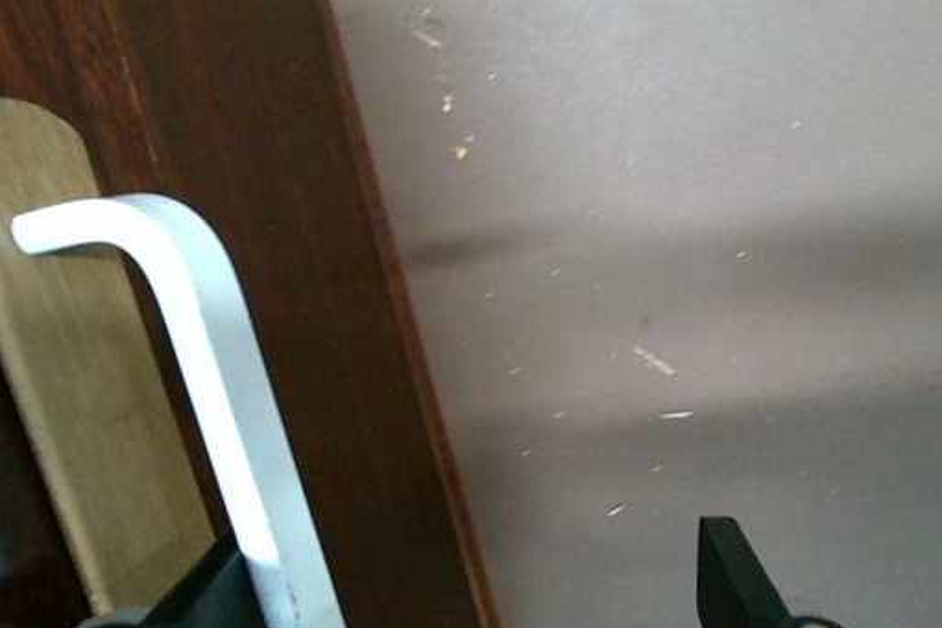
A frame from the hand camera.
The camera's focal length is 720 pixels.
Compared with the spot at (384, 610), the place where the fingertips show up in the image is higher.
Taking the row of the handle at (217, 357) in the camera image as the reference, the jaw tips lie below it.
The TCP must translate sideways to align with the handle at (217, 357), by 4.7 centimetres to the left.
